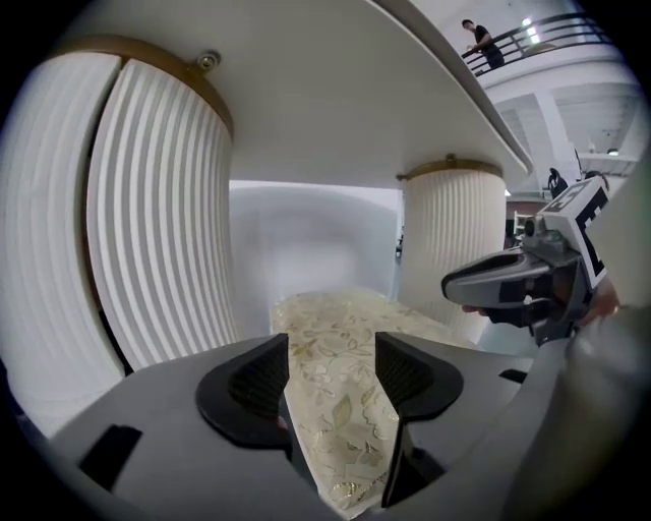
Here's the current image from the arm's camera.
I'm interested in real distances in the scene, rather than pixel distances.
How far does point (393,243) sit from point (195,327)? Round it. 0.78 meters
Please tell me the depth of point (436,228) as seen from the camera. Round it. 0.30 meters
i need the depth for point (428,150)
Round it. 0.22 meters
At what distance from the camera does point (203,214) appear? Round it. 0.12 meters
point (393,140) or point (195,327) nearer to camera Point (195,327)
What's the camera's distance to point (393,243)? Round it. 0.74 meters
